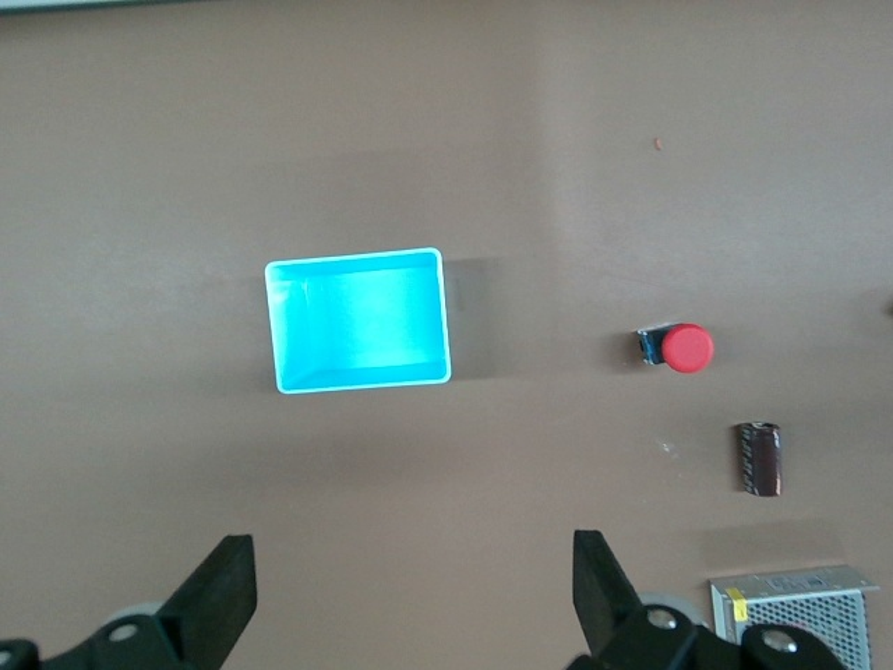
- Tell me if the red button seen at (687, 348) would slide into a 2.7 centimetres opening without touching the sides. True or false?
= False.
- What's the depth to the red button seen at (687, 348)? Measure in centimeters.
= 41.2
